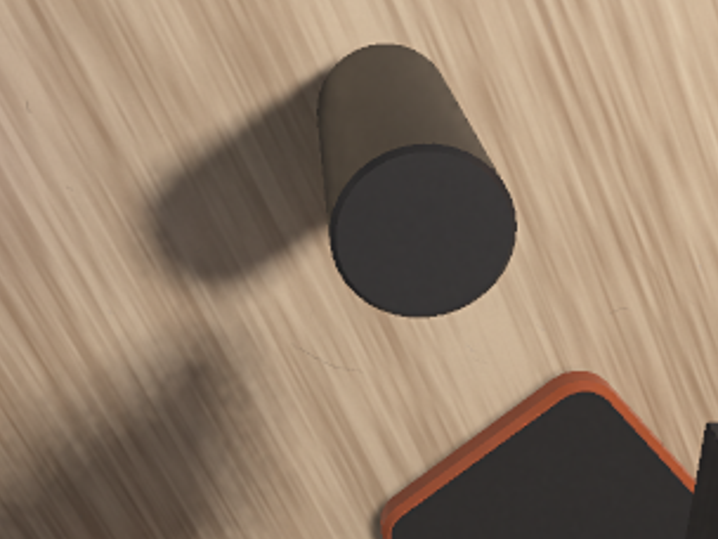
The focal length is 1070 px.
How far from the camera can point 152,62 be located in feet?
0.758

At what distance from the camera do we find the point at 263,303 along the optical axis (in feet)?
0.840

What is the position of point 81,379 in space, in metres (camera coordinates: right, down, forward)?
(-0.069, 0.027, 0.261)

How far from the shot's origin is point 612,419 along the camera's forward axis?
0.871ft

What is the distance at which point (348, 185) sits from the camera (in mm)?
165

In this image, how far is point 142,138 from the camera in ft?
0.780

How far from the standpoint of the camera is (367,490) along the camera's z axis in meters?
0.279

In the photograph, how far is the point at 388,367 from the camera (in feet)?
0.870

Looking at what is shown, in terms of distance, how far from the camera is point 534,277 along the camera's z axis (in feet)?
0.846

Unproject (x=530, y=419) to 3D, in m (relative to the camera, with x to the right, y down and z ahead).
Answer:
(0.041, 0.036, 0.264)
